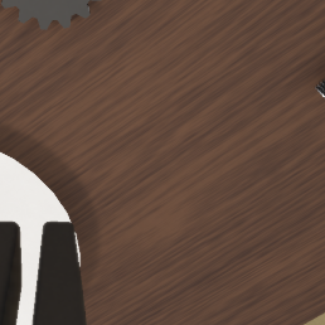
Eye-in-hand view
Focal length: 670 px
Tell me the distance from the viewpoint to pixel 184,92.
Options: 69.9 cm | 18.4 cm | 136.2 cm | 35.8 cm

35.8 cm

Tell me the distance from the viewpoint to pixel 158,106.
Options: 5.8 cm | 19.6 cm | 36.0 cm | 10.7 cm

36.0 cm

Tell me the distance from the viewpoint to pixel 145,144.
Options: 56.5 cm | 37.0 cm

37.0 cm

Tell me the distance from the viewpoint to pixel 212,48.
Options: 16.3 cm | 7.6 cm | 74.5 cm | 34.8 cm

34.8 cm

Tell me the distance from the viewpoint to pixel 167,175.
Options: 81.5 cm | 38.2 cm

38.2 cm

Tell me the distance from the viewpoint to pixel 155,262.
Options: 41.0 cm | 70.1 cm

41.0 cm

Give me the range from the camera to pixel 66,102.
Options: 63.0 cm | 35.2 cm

35.2 cm

